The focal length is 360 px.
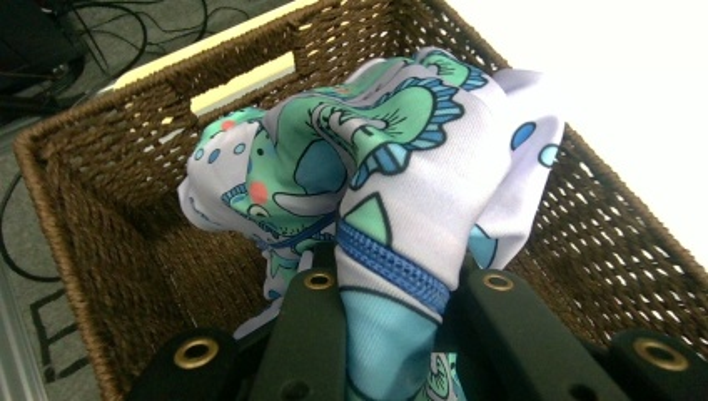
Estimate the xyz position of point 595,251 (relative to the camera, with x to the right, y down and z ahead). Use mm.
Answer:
(152, 32, 228)

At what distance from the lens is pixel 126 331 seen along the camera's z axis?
17.9 cm

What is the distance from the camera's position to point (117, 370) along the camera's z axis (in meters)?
0.16

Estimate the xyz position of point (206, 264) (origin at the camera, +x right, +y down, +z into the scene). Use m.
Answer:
(-0.117, 0.051, 0.287)

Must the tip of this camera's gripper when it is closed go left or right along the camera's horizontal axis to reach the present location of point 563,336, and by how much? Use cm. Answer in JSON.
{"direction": "right", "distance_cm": 2.5}

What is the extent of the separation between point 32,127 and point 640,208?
0.32 meters

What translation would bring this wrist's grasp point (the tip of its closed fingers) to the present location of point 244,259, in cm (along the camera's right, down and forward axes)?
(-9.7, 4.0, 17.6)

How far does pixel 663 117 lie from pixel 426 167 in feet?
1.41

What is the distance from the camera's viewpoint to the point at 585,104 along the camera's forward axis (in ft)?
1.21

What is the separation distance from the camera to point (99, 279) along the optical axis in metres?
0.18

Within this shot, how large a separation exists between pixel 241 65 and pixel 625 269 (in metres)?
0.27

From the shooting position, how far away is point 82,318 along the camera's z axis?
0.514ft

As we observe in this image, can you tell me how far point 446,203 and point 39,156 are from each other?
229 mm

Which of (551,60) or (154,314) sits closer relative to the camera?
(154,314)

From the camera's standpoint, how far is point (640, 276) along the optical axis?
0.21 meters

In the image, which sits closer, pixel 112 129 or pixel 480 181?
pixel 480 181

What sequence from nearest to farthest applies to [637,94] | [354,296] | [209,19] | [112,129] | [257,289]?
[354,296] < [112,129] < [257,289] < [637,94] < [209,19]

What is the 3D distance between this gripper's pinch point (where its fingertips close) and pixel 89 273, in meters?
0.16

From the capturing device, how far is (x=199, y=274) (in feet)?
0.93

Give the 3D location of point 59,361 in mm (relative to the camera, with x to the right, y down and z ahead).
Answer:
(-695, 379, 847)

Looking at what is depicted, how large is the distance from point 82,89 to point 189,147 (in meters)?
1.14

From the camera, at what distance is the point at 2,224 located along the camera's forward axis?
0.95 m

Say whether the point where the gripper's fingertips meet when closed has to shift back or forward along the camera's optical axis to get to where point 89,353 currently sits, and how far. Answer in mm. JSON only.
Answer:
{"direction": "forward", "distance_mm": 38}

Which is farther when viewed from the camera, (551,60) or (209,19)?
(209,19)

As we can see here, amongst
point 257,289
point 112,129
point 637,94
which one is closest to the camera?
point 112,129

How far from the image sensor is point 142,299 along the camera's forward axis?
0.712ft

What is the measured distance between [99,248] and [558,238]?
0.949 ft
